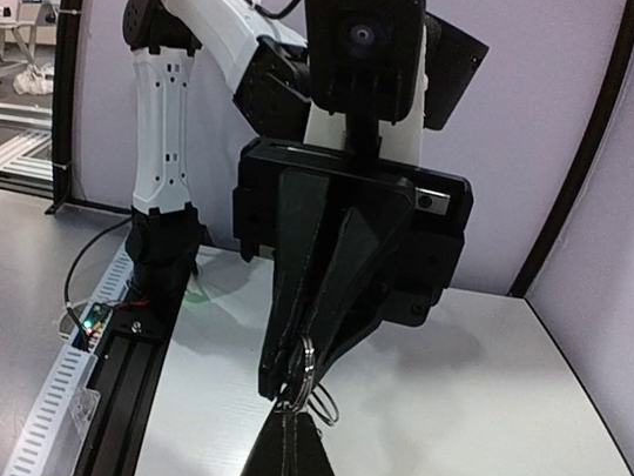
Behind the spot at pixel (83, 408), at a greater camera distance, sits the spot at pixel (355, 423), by 9.7 cm.
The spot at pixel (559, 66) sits 63.9 cm from the camera.
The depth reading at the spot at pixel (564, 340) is 71.6 cm.
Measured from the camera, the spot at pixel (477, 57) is 18.0 cm away.
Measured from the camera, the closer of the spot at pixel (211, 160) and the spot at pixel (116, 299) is the spot at pixel (116, 299).
